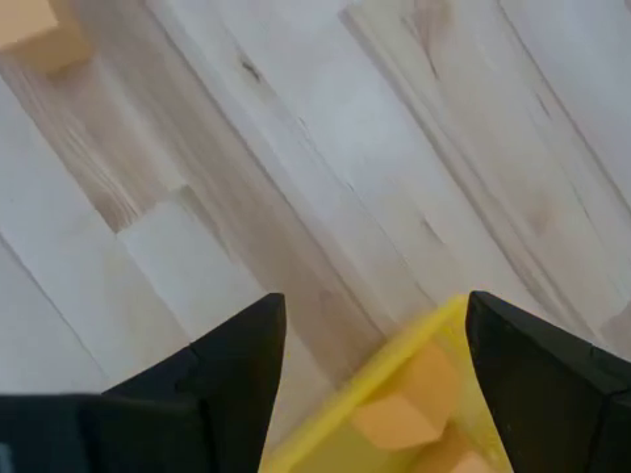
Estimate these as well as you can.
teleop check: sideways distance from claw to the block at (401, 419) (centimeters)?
1.7 cm right.
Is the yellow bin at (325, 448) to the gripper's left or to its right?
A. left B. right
A
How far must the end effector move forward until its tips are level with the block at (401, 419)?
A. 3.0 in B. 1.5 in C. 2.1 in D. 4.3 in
C
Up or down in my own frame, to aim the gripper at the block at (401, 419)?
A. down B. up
A
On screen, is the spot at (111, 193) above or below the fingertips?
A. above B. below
A
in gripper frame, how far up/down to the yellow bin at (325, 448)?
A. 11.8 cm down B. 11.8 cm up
A
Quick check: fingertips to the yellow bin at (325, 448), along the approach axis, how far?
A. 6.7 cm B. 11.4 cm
A
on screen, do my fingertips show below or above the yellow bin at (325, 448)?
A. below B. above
B
